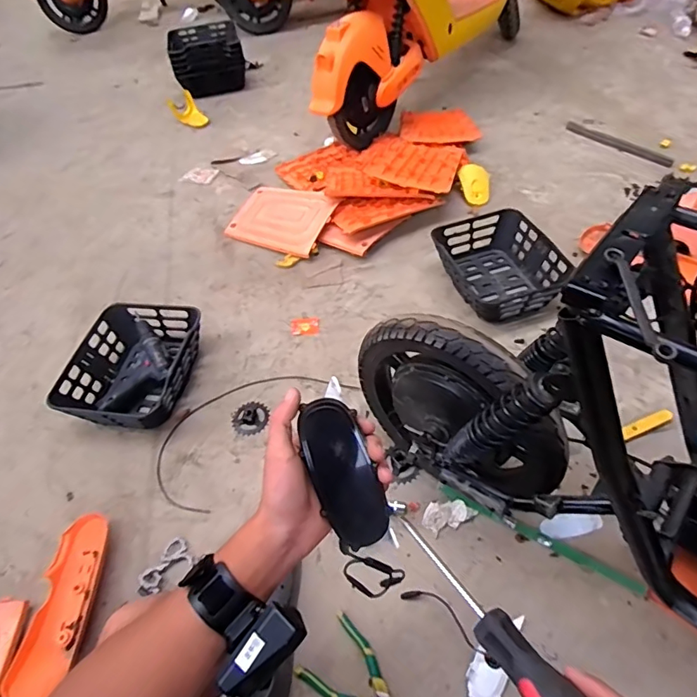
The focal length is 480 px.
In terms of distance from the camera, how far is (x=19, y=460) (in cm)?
110.2

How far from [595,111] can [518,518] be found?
1.68 metres

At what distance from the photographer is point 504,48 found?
7.470 ft

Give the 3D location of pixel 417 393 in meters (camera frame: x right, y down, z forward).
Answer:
(0.119, 0.077, 0.821)

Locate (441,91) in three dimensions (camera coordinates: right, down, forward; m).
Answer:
(0.403, -1.107, 2.068)

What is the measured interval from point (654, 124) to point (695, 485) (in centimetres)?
163.9

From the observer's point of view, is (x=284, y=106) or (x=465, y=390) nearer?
(x=465, y=390)

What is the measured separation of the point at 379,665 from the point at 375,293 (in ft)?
2.85

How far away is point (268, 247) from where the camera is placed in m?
1.49

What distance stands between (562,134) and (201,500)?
5.775ft

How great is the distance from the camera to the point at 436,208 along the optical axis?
1500mm

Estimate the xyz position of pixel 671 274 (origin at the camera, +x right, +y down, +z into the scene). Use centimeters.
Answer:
(36.3, -8.3, 54.0)

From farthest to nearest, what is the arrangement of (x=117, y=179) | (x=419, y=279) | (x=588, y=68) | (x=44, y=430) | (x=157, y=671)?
(x=588, y=68) > (x=117, y=179) > (x=419, y=279) > (x=44, y=430) > (x=157, y=671)

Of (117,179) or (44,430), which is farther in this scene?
(117,179)

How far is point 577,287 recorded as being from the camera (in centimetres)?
41.3

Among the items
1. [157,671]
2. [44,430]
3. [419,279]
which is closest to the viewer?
[157,671]

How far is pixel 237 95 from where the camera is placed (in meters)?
2.22

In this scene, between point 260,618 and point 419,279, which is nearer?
point 260,618

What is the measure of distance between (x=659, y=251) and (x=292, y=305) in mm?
943

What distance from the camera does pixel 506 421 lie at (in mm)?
575

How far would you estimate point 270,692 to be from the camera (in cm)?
75.2

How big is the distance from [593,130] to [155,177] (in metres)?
1.66

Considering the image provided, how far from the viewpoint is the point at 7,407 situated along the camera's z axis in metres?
1.20
